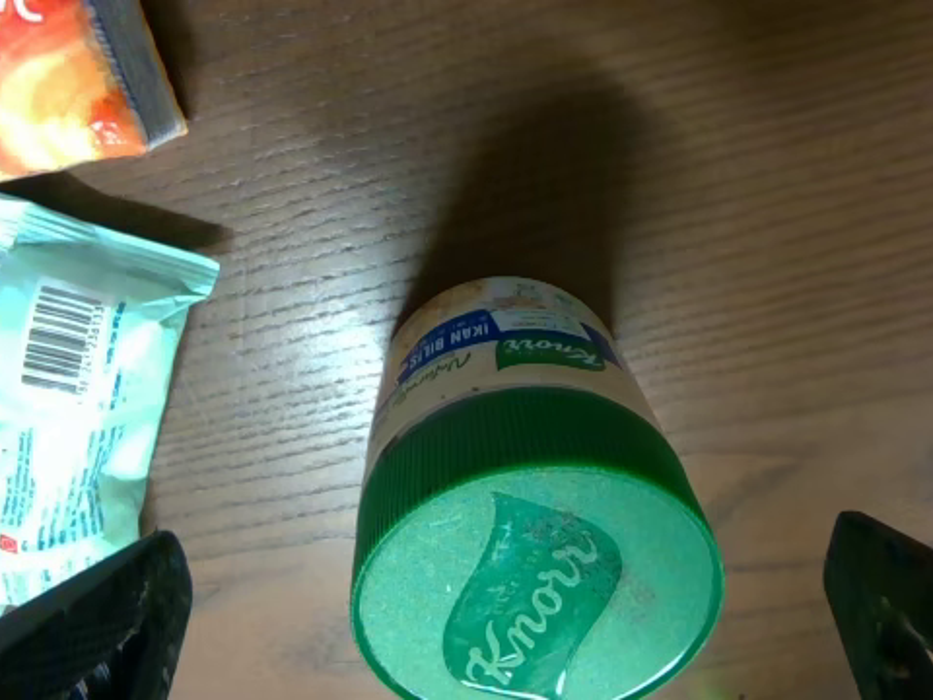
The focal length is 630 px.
As shown by the wrist cam, the gripper reaches the orange packet in aim by moving up.
As shown by the wrist cam, the gripper reaches the jar in aim by moving up.
To line up with the pale pouch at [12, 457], the gripper must shift left.
